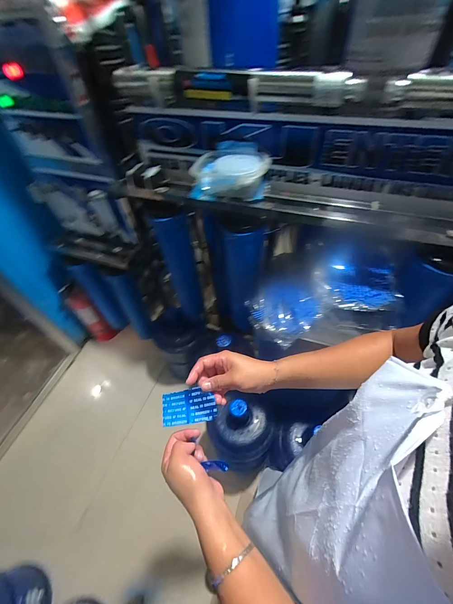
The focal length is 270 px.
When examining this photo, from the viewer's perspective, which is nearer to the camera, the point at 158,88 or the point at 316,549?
the point at 316,549

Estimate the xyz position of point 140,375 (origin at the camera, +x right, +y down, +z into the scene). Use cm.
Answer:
(-52.7, 45.2, 162.5)

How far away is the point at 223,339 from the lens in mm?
1056

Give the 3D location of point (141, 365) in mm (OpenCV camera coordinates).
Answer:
(-525, 393, 1645)

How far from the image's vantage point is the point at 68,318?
1.434 metres

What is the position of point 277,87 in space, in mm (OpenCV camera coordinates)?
(106, -448, 555)

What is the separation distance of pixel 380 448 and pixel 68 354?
170.7 centimetres

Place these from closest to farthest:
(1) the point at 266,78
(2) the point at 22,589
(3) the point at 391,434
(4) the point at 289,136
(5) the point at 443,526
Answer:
1. (5) the point at 443,526
2. (3) the point at 391,434
3. (1) the point at 266,78
4. (4) the point at 289,136
5. (2) the point at 22,589

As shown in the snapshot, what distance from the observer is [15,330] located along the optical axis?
6.177 ft

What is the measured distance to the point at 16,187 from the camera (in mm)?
1087

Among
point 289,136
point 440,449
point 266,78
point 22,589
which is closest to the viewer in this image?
point 440,449

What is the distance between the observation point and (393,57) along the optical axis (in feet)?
1.709

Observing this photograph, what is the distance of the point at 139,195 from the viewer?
75.7cm

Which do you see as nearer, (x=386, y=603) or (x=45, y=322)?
(x=386, y=603)

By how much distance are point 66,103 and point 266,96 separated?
21.88 inches

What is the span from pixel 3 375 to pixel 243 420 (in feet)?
4.820

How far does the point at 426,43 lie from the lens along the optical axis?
20.27 inches

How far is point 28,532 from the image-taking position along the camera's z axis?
103.9cm

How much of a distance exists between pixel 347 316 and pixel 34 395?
1653mm

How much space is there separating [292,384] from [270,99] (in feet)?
1.930

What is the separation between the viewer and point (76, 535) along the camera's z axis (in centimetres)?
107.2

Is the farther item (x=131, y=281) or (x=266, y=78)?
(x=131, y=281)

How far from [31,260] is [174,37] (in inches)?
46.35
